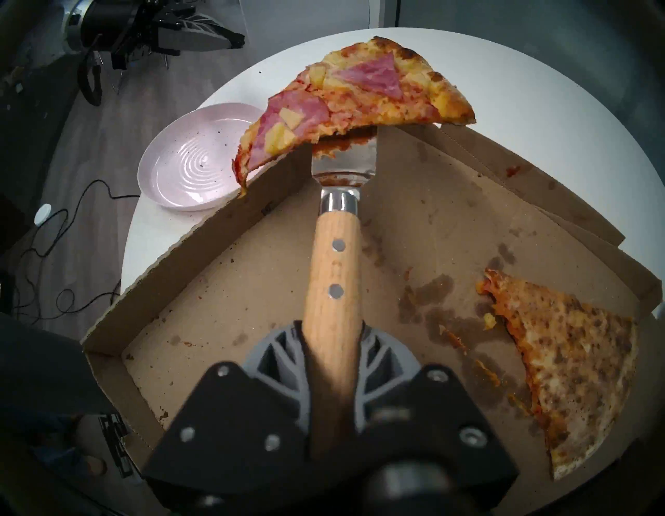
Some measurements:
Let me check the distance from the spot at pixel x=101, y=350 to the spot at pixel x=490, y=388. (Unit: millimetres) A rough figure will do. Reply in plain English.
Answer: I'd say 338 mm.
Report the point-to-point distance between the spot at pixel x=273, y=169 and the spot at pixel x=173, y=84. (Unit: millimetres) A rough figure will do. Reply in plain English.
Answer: Somewhere around 2367 mm.
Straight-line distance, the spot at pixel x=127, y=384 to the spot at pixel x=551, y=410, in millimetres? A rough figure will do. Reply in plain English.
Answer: Around 367 mm.
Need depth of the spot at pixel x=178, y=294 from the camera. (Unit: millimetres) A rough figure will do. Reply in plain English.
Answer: I'd say 235 mm.
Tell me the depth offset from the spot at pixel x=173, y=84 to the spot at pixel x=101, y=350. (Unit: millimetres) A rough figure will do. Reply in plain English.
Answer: Depth difference is -1620 mm.
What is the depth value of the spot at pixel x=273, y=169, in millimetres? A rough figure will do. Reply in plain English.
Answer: About 243 mm from the camera.
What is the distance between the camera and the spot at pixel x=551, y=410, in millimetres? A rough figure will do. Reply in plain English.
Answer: I'd estimate 162 mm.
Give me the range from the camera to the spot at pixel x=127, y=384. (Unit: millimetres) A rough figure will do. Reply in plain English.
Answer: 194 mm from the camera.
